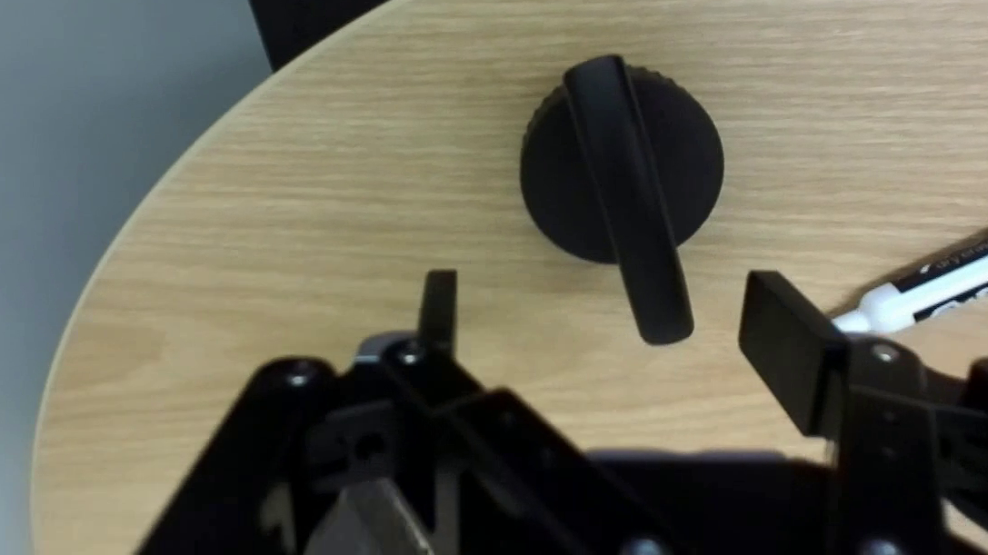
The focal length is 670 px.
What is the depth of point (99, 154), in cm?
52.2
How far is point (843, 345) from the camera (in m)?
0.125
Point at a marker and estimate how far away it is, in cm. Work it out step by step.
Pixel: (969, 274)
Endpoints: (939, 259), (959, 305)
Apparent size = sqrt((959 - 939)**2 + (305 - 259)**2) = 50 px
Real size ~ 1.7 cm
Depth = focal length * real size / apparent size = 670 * 1.7 / 50 = 22.8 cm
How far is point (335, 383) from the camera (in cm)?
11.5
